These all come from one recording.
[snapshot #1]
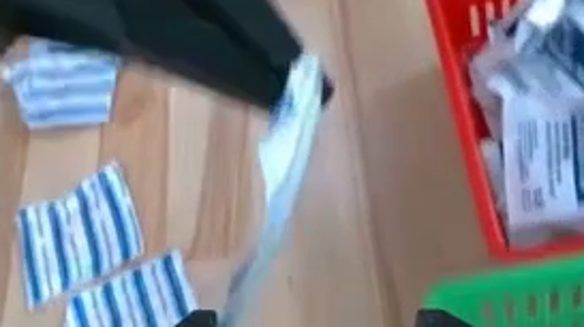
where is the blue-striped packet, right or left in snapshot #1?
Left
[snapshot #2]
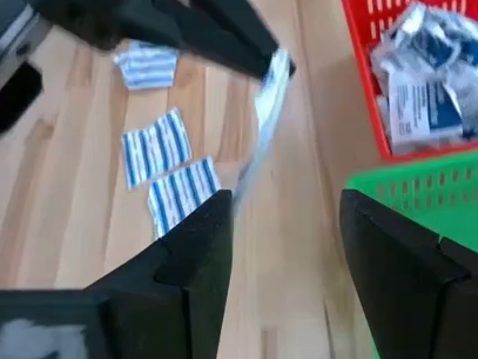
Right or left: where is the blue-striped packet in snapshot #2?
Left
